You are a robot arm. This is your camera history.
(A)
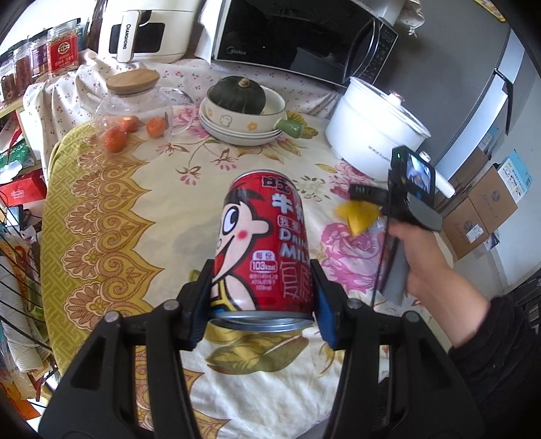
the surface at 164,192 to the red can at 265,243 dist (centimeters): 22
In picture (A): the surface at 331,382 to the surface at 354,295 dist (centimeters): 12
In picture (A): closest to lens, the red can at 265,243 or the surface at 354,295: red can at 265,243
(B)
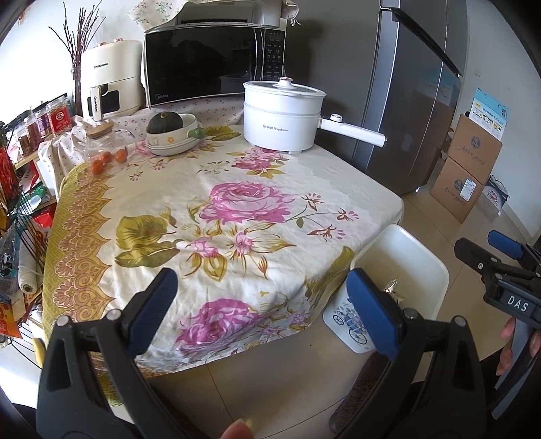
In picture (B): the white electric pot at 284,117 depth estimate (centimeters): 47
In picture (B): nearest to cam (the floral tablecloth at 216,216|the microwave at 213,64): floral tablecloth
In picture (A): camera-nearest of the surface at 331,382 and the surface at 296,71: surface at 331,382
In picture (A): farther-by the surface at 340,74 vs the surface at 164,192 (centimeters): 16
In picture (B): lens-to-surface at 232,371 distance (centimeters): 40
